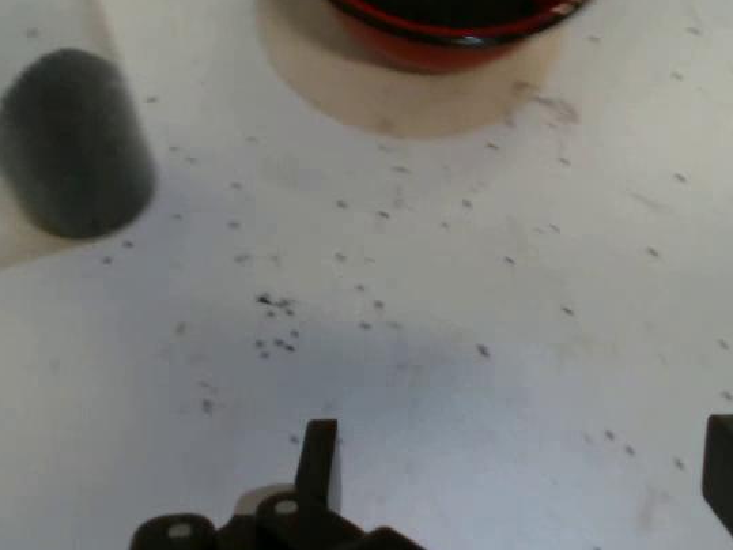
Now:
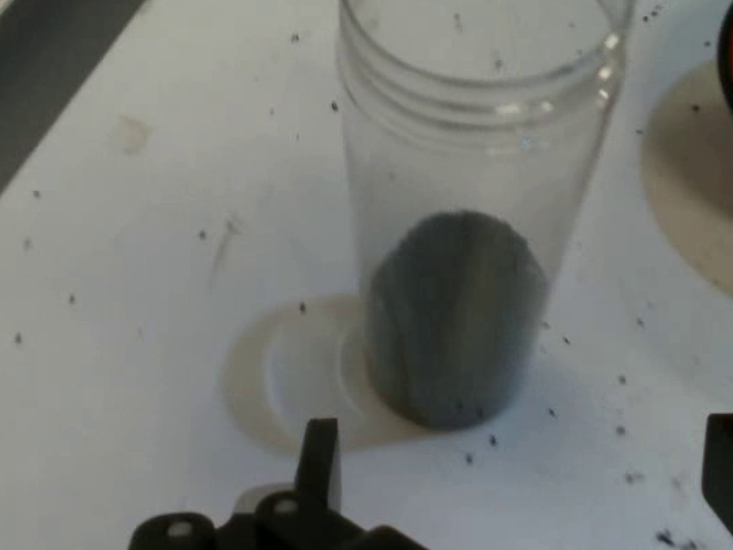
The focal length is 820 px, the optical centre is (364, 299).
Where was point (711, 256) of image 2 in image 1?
[310, 82]
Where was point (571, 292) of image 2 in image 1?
[196, 121]
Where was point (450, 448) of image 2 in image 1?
[92, 255]
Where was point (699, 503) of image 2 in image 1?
[290, 268]
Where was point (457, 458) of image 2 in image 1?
[98, 262]
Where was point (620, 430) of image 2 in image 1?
[232, 224]
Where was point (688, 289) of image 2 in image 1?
[291, 110]
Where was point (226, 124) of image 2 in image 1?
out of view
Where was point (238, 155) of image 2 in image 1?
out of view
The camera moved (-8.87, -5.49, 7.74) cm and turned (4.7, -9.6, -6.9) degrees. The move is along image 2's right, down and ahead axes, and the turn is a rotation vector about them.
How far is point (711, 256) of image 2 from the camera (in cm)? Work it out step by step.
Match in image 1: (310, 82)
Lens distortion: small
Without the rotation = (310, 82) rotated by (-4.7, 9.6, 6.9) degrees = (469, 155)
Shift in x = 469 - 711 = -242 px
Pixels from centre = 469 - 364 = 105 px
Depth = (focal length × move right - pixels from centre × move ahead) / shift = (820 × (-8.87) - 105 × 7.74) / (-242) = (-7273.4 - 812.7) / (-242) = -8086.1 / (-242) = 33.4 cm
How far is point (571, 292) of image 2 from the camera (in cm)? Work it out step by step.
Match in image 1: (196, 121)
Lens distortion: small
Without the rotation = (196, 121) rotated by (-4.7, 9.6, 6.9) degrees = (355, 183)
Shift in x = 355 - 571 = -216 px
Pixels from centre = 355 - 364 = -9 px
Depth = (focal length × move right - pixels from centre × move ahead) / shift = (820 × (-8.87) - (-9) × 7.74) / (-216) = (-7273.4 - (-69.66)) / (-216) = -7203.74 / (-216) = 33.4 cm
